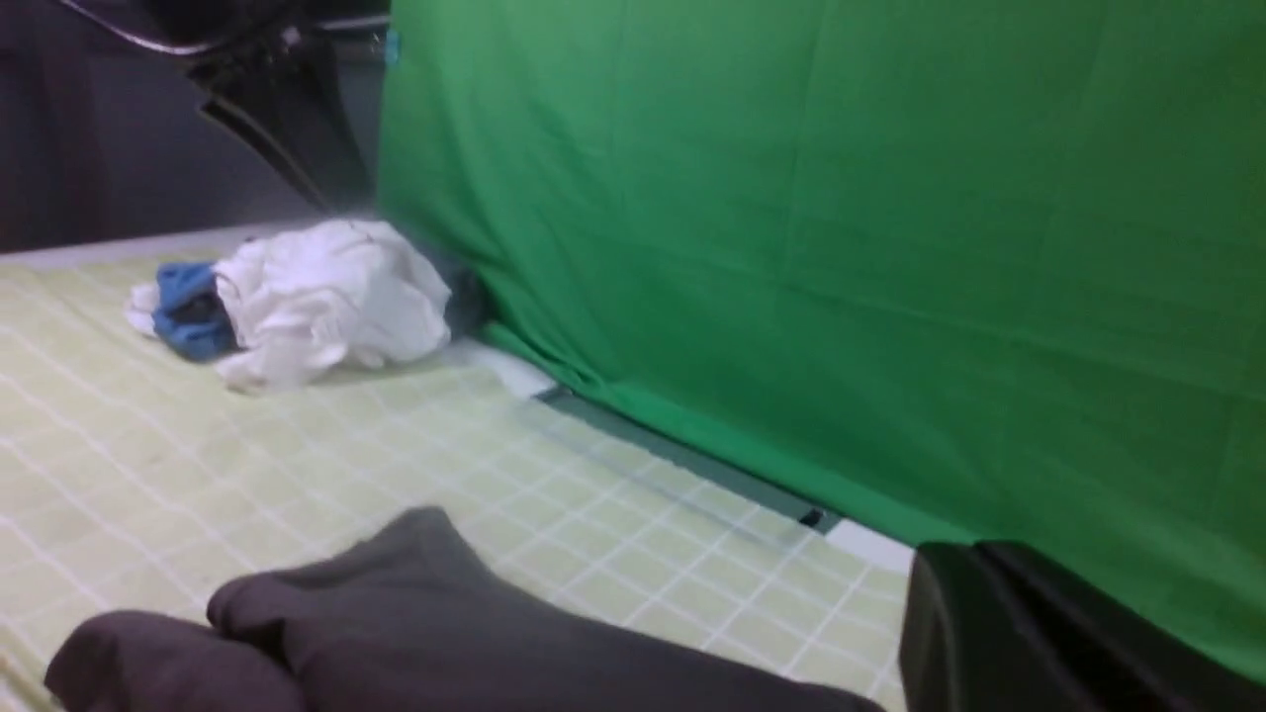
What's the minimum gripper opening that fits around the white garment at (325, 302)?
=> approximately 8 inches
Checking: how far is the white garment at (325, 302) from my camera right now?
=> approximately 30 inches
